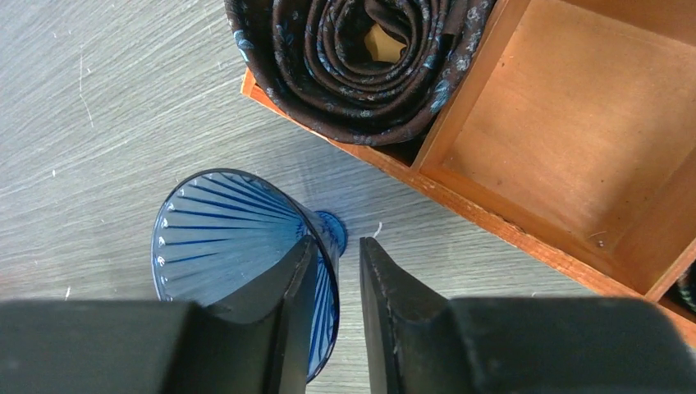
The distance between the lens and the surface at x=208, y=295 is 17.2 centimetres.
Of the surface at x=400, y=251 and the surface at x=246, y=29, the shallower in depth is the surface at x=246, y=29.
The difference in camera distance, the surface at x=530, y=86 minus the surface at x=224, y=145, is -8.3 centimetres.
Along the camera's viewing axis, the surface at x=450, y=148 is 16.4 centimetres out.
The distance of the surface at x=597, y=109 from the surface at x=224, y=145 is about 20.3 centimetres.
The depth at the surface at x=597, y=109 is 14.2 centimetres.
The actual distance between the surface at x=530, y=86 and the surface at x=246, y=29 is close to 11.8 centimetres.
